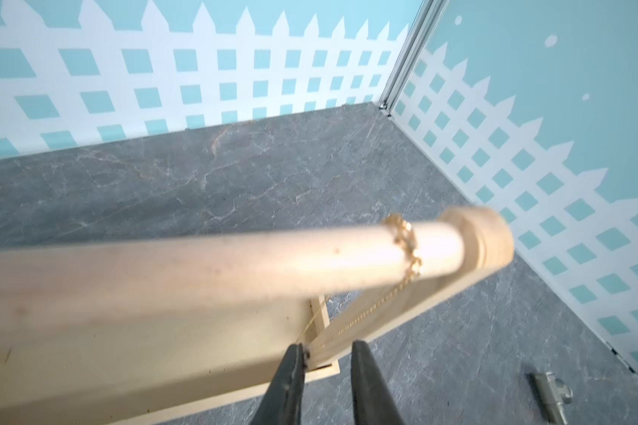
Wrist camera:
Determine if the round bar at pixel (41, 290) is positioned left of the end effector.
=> yes
